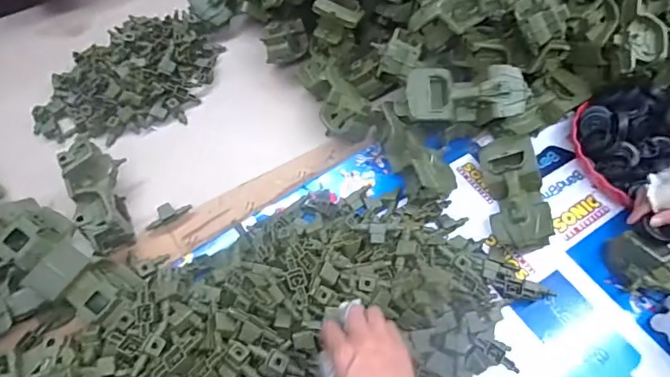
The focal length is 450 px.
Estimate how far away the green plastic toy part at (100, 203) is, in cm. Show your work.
Edge pixels: (77, 137), (108, 253)
Physical size: about 17.1 cm
Apparent size = sqrt((108 - 77)^2 + (253 - 137)^2) = 120 px
Depth = focal length * physical size / apparent size = 450 * 17.1 / 120 = 64.1 cm
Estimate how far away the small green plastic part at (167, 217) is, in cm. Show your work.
Edge pixels: (145, 229), (190, 204)
Physical size: about 7.4 cm
Apparent size = sqrt((190 - 145)^2 + (229 - 204)^2) = 51 px
Depth = focal length * physical size / apparent size = 450 * 7.4 / 51 = 65.3 cm
